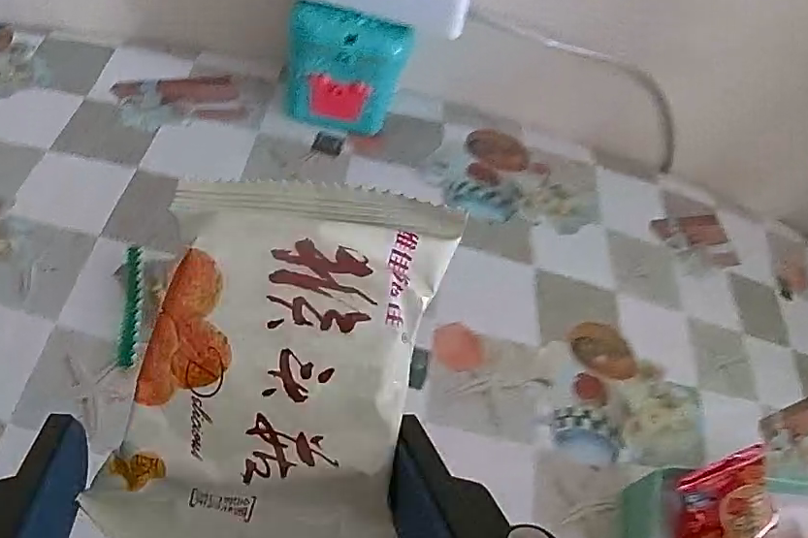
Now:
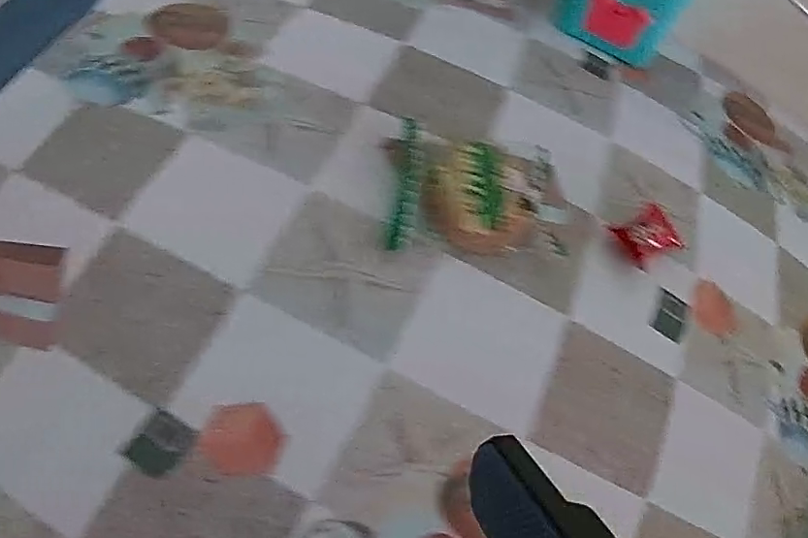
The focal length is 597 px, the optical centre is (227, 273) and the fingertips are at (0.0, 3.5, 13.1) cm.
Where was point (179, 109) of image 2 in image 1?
out of view
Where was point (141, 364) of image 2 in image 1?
out of view
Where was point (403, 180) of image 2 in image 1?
[131, 303]
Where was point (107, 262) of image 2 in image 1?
out of view
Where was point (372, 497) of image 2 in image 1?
out of view
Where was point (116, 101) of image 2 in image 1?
out of view
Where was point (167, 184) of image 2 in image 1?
out of view
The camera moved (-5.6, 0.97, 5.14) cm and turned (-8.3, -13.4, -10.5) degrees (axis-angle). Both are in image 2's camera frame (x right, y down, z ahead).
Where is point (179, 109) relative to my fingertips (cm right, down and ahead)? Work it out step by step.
In image 1: out of view, so can't triangulate
Estimated depth ≈ 30.3 cm
Right of the camera ≈ -2.5 cm
Down from the camera ≈ -8.6 cm
Offset = (right, down, depth) − fingertips = (-2.5, -8.6, 30.3) − (0.0, 3.5, 13.1) = (-2.5, -12.1, 17.2) cm
Between the fingers? no
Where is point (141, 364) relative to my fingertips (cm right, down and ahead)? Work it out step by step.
In image 1: out of view, so can't triangulate
Estimated depth ≈ 23.8 cm
Right of the camera = (x − centre x) × depth / focal length = (141 − 227) × 23.8 / 597 = -3.4 cm
Down from the camera = (y − centre y) × depth / focal length = (364 − 273) × 23.8 / 597 = 3.6 cm
Offset = (right, down, depth) − fingertips = (-3.4, 3.6, 23.8) − (0.0, 3.5, 13.1) = (-3.4, 0.1, 10.7) cm
Between the fingers? no
